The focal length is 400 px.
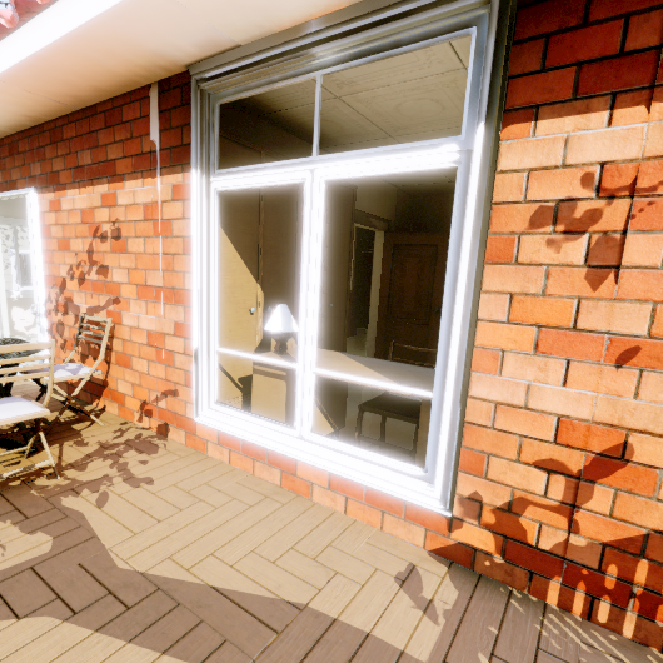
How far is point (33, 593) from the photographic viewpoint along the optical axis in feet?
5.38

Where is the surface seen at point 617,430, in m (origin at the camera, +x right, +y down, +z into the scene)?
(1.14, 0.40, 1.59)

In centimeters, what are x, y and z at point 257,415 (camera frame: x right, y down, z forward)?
(-52, 60, 275)

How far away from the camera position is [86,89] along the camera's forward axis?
315cm

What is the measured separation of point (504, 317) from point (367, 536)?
1382 mm

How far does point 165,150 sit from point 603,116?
8.82ft

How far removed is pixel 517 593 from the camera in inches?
71.5

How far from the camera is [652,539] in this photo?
60.9 inches

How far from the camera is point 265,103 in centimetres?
348

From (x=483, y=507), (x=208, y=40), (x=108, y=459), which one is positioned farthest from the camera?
(x=108, y=459)

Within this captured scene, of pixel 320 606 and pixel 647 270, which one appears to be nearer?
pixel 647 270

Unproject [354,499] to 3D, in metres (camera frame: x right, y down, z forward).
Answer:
(0.13, 1.00, 2.30)

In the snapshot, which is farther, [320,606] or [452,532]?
[452,532]

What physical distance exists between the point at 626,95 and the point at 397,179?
4509 mm

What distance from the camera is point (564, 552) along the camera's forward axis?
1717 mm

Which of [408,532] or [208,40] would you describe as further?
[208,40]

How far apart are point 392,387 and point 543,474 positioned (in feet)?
2.65

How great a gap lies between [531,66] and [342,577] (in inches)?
92.8

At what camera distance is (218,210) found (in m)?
2.81

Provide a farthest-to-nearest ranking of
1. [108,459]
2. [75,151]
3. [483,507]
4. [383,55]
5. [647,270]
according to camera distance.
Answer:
[75,151] → [108,459] → [383,55] → [483,507] → [647,270]

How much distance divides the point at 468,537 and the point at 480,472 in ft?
1.17

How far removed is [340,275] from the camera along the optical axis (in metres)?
4.57

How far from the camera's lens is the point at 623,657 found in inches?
59.8
